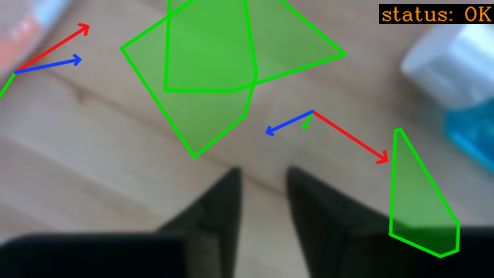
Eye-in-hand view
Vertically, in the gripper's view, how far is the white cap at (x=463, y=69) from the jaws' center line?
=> up: 1.9 in
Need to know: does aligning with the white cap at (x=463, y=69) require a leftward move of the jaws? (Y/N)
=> N
